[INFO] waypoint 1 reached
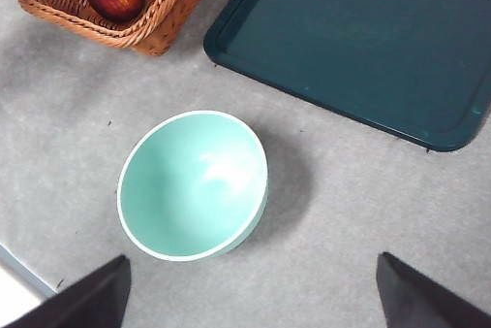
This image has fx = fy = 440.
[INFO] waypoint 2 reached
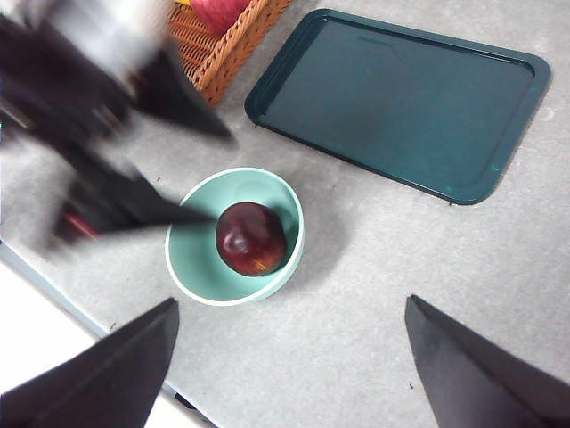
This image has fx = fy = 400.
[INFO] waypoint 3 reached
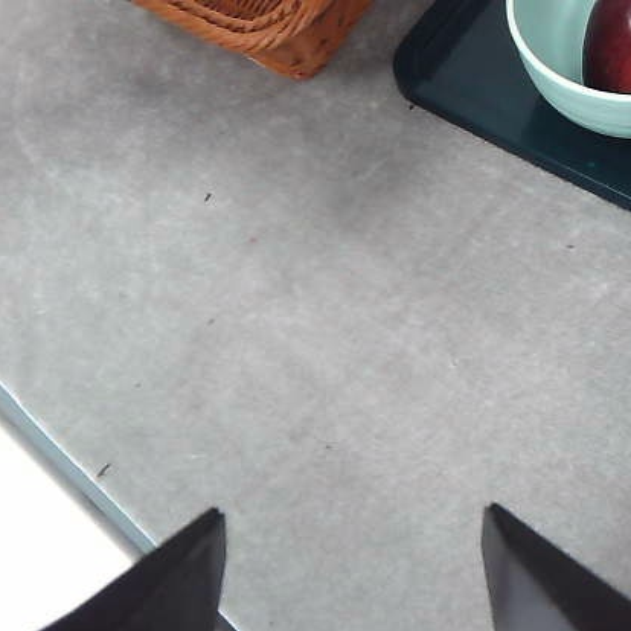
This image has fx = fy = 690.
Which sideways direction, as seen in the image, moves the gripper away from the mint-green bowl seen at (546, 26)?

Left.

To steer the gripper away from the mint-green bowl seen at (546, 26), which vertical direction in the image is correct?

Down.

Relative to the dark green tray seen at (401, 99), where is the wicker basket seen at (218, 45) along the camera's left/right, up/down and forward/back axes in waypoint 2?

Left 18.2 cm, up 5.8 cm and forward 1.4 cm.

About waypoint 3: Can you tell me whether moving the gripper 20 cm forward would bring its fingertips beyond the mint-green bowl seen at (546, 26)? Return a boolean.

False

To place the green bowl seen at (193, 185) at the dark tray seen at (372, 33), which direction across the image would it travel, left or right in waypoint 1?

Right.

